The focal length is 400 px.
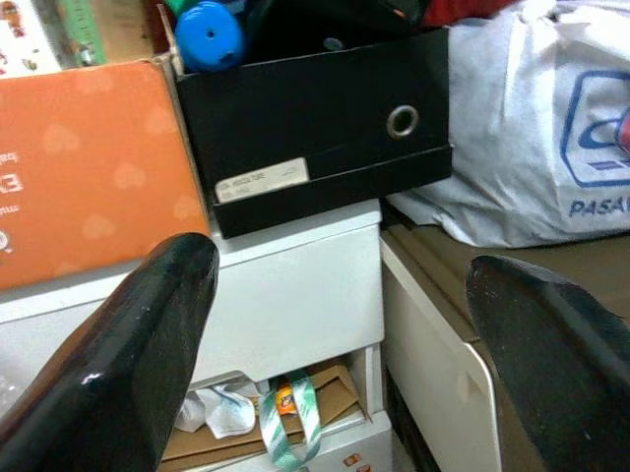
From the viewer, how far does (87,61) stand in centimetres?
26.8

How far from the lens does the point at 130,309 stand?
0.064m

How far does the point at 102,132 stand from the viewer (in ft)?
0.912

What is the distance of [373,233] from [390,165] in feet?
0.251

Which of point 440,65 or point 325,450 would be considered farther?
point 325,450

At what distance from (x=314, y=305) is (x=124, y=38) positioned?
292 mm

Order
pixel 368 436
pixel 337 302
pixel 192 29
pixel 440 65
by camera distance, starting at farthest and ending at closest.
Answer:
pixel 368 436 → pixel 337 302 → pixel 440 65 → pixel 192 29

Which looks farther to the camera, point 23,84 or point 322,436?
point 322,436

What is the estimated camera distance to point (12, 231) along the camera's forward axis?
290mm

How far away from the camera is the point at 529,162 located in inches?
13.25

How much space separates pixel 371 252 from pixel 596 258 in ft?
0.650

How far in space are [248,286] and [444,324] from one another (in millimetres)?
186

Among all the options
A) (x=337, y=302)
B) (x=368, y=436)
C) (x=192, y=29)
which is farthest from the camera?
(x=368, y=436)

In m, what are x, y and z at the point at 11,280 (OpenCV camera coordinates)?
(-0.235, 0.034, 0.306)

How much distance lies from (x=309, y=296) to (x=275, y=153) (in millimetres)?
163

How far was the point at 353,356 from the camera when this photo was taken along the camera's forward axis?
514 mm

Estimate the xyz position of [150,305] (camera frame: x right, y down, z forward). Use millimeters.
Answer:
(-28, 11, 66)

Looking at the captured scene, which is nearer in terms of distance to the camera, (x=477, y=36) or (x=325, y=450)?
(x=477, y=36)

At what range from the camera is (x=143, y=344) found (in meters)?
0.061

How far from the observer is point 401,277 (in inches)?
14.22

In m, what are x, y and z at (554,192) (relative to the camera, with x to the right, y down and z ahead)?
(0.201, -0.037, 0.337)

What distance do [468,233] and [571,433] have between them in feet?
1.141

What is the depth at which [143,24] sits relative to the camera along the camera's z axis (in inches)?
13.83
